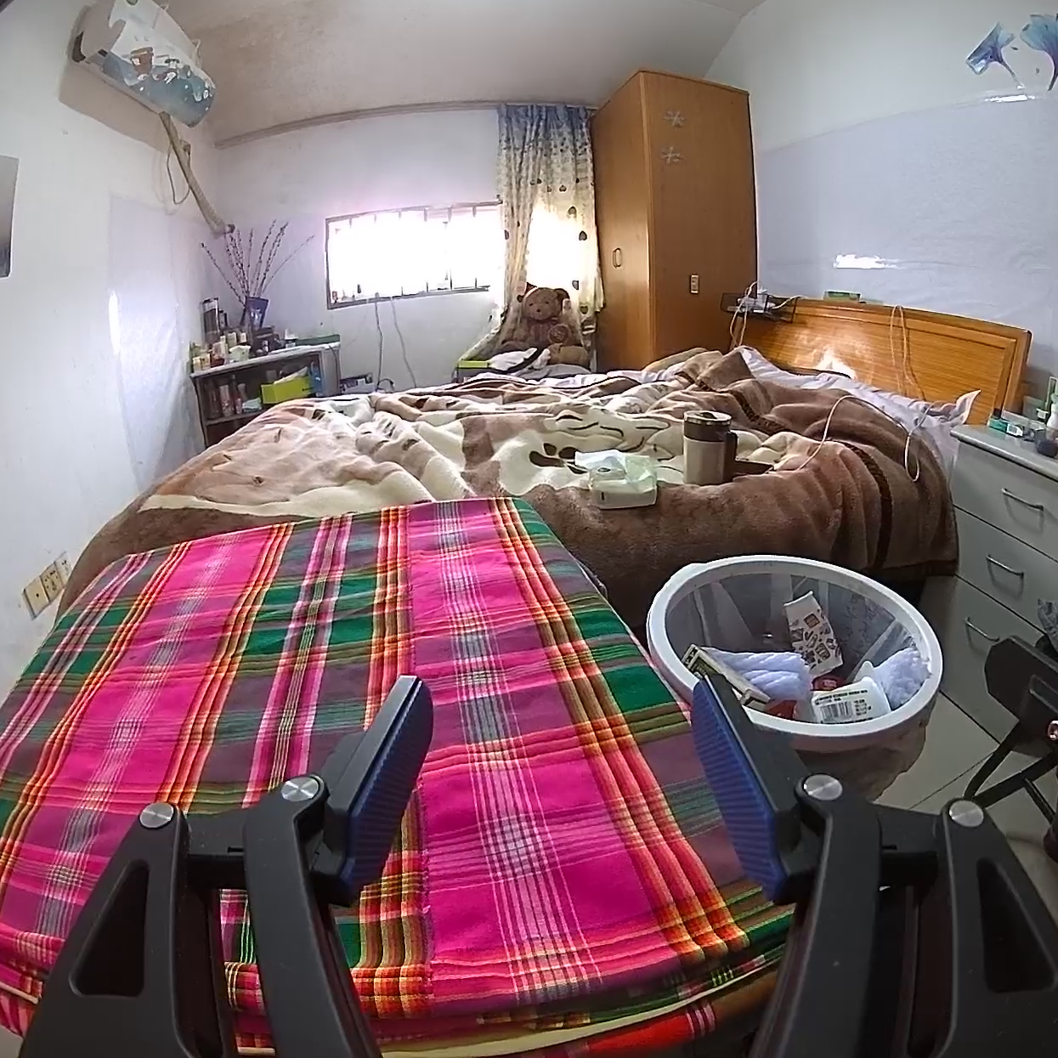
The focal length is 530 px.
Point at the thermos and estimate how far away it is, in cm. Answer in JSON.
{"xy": [702, 446], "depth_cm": 86.2}
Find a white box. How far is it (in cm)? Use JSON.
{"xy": [621, 477], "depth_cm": 78.2}
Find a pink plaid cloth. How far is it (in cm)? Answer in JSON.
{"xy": [315, 676], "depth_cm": 33.6}
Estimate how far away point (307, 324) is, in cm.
238.1
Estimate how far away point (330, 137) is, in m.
1.955
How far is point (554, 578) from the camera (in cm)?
45.6
